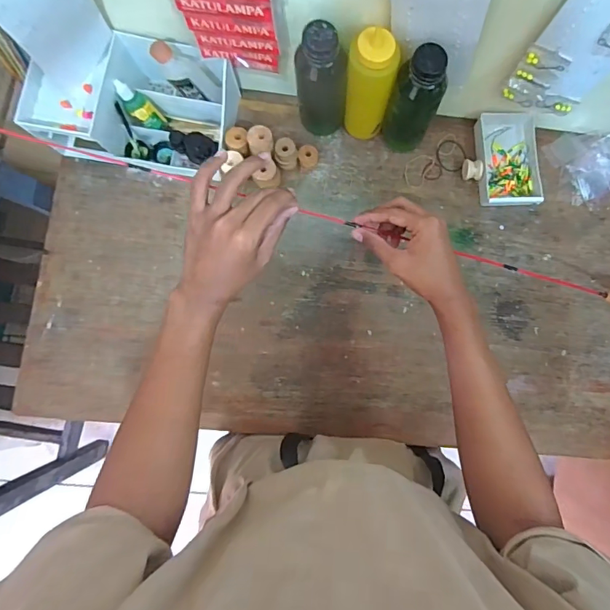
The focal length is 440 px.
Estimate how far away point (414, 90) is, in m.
0.555
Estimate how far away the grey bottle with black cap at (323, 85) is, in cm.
58.3
